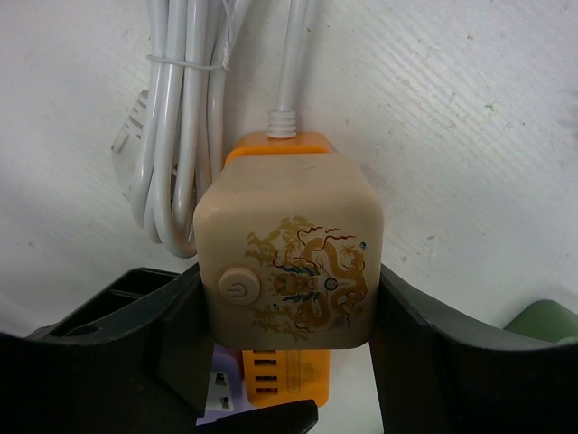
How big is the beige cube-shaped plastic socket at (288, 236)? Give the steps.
Physical size ≈ 7.2 cm
Edge pixels: (287, 154), (291, 348)
Size in the image = √((291 − 287)² + (348 − 154)²) = 194 px
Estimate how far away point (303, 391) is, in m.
0.198
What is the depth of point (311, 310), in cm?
11.3
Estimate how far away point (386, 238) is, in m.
0.195
